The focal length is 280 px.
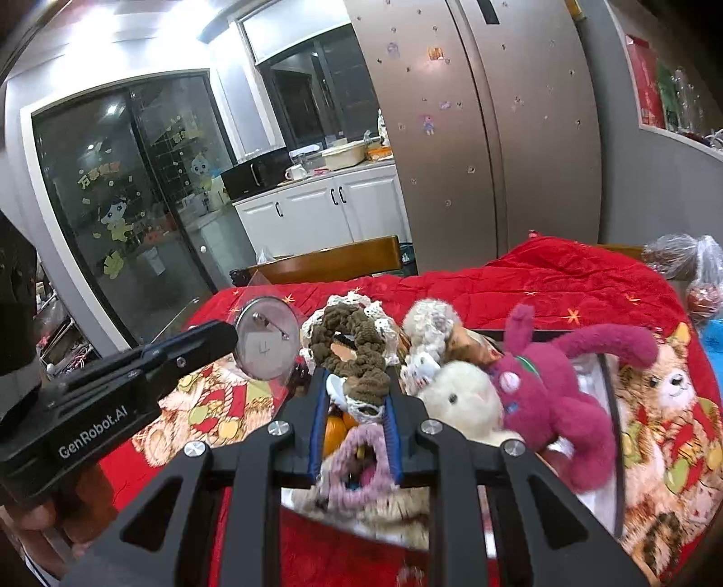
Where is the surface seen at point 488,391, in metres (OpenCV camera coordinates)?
(0.082, 0.054, 0.148)

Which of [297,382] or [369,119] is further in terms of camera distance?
[369,119]

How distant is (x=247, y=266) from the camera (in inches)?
89.16

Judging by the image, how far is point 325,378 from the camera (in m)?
0.109

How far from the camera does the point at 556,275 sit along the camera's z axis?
1.059ft

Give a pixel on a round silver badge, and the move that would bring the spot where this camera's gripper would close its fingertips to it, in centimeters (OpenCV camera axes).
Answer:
(267, 346), offset (-5.6, -0.8, 4.1)

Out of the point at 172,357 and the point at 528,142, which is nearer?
the point at 172,357

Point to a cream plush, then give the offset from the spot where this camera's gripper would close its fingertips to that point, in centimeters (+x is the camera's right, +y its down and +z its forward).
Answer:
[461, 398], offset (6.4, 2.1, 2.3)

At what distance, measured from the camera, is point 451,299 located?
37.0 cm

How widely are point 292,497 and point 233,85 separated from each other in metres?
2.593

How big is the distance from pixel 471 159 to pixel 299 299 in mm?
881

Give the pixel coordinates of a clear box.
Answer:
(608, 407)

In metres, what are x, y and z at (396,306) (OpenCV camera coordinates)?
(0.060, 0.007, 0.391)

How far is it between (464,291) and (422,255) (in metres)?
0.919

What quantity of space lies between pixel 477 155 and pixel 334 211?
3.345 ft

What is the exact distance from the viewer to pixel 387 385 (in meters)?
0.098

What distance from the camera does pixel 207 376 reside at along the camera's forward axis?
1.245 ft

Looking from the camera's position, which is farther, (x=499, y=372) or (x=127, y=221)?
(x=127, y=221)

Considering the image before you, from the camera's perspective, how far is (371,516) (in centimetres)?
14.7

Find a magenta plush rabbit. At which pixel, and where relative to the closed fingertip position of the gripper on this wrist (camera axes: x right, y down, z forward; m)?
(551, 389), offset (0.145, 0.028, 0.030)

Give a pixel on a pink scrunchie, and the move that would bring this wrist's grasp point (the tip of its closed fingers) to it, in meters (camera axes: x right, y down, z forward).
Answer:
(362,465), offset (0.005, 0.088, 0.057)

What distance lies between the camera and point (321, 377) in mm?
109
